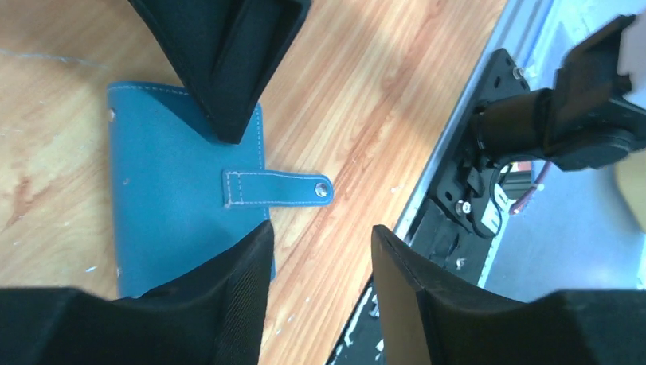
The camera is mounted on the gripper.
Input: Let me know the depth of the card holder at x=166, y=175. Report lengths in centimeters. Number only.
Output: 16.4
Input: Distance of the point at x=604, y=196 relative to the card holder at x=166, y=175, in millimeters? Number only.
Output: 603
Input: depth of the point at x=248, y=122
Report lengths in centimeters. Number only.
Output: 17.4
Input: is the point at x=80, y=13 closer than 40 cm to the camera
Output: Yes.
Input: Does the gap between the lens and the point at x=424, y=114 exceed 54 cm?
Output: No.
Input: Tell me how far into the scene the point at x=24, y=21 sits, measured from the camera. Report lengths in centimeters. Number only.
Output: 16.4
